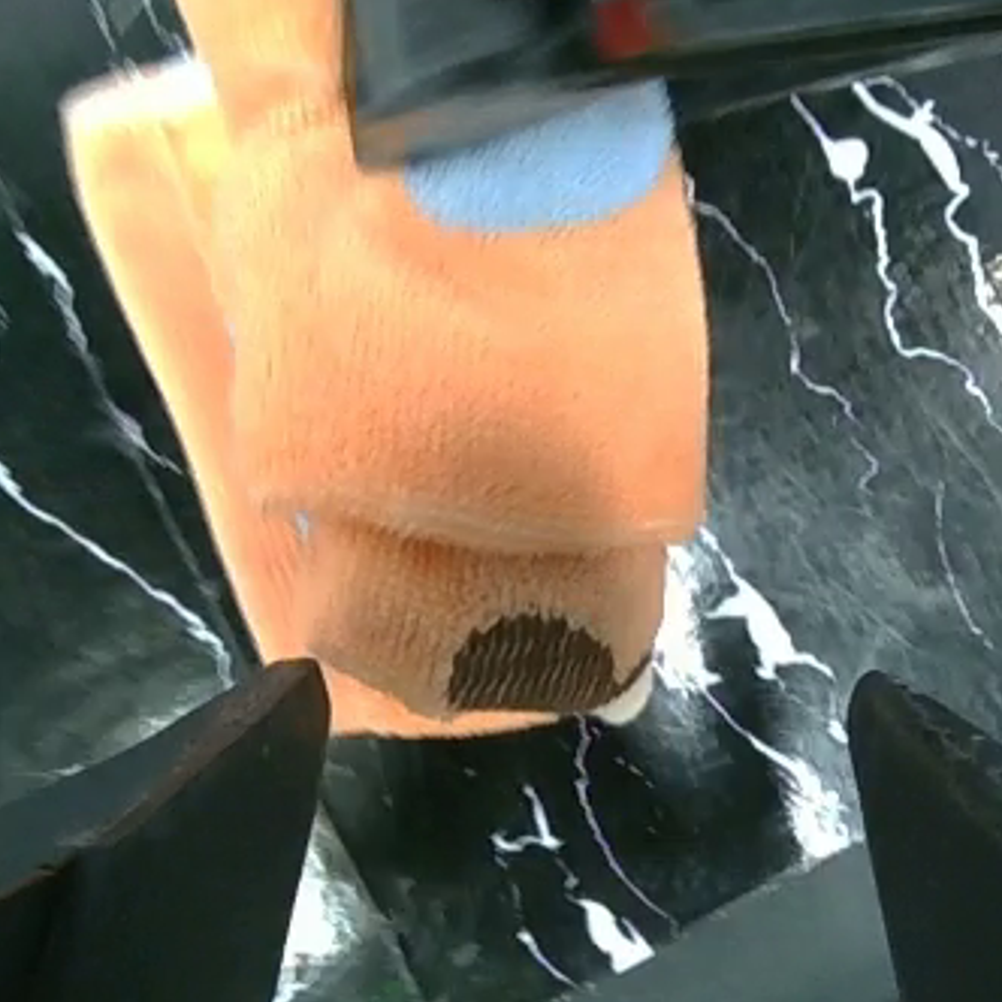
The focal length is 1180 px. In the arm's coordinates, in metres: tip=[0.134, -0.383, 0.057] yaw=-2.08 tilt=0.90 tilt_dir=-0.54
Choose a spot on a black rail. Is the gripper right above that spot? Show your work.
Black rail: at (840, 940)
Spot straight below the gripper: (585, 705)
Offset right in the image ≈ 0.045 m
Offset up in the image ≈ -0.044 m
Image right, in the arm's axes = (cos(yaw), sin(yaw)) = (cos(-2.08), sin(-2.08)) = (-0.487, -0.873)
Image up, in the arm's axes = (-sin(yaw), cos(yaw)) = (0.873, -0.487)
Move = offset right * image right + offset up * image up = 0.045 * (-0.487, -0.873) + (-0.044) * (0.873, -0.487) = (-0.060, -0.018) m
Target = tip + move = (0.134, -0.383) + (-0.060, -0.018) = (0.074, -0.401) m
Length of the move = sqrt((-0.060)^2 + (-0.018)^2) = 0.063 m
Lined up (within 0.02 m)? 0.063 >= 0.02, so no
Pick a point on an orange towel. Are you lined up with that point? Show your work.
Orange towel: at (448, 396)
Spot straight below the gripper: (585, 705)
Offset right in the image ≈ -0.017 m
Offset up in the image ≈ 0.037 m
Image right, in the arm's axes = (cos(yaw), sin(yaw)) = (cos(-2.08), sin(-2.08)) = (-0.487, -0.873)
Image up, in the arm's axes = (-sin(yaw), cos(yaw)) = (0.873, -0.487)
Move = offset right * image right + offset up * image up = -0.017 * (-0.487, -0.873) + 0.037 * (0.873, -0.487) = (0.041, -0.003) m
Target = tip + move = (0.134, -0.383) + (0.041, -0.003) = (0.175, -0.386) m
Length of the move = sqrt(0.041^2 + (-0.003)^2) = 0.041 m
Lined up (within 0.02 m)? 0.041 >= 0.02, so no
